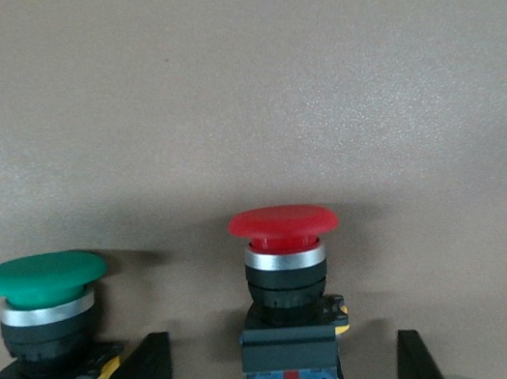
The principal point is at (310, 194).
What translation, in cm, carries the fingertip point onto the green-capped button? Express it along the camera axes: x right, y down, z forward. (-7.9, -3.0, -2.6)
